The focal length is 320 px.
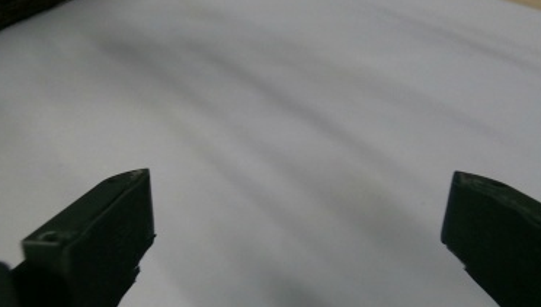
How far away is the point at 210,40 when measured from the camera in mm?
283

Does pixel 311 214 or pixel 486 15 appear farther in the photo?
pixel 486 15

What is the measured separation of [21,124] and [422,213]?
0.281 metres

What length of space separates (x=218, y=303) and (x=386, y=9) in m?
0.292

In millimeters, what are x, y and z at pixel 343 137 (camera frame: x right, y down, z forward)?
(49, -11, 213)

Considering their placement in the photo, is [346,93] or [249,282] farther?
[346,93]

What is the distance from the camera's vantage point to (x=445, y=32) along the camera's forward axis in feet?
0.913

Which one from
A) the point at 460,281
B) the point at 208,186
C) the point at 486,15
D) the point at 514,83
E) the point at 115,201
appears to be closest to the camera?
the point at 115,201

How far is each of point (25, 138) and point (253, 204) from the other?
0.569ft

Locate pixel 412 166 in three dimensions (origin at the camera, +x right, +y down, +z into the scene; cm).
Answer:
(8.8, 0.8, 19.8)

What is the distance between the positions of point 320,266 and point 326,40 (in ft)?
0.645

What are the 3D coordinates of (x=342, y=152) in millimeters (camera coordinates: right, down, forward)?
(47, -1, 206)

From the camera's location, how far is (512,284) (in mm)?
70

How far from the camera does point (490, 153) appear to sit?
0.662ft

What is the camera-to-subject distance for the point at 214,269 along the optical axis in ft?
0.537

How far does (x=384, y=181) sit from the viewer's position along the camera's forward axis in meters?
0.192

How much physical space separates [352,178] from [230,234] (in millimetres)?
81

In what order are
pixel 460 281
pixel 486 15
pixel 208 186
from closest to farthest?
pixel 460 281 < pixel 208 186 < pixel 486 15

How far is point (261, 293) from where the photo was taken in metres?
0.156

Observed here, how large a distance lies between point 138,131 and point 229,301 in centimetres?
13.3

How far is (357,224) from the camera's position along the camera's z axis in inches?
6.94

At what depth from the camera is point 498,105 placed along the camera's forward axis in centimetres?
22.5
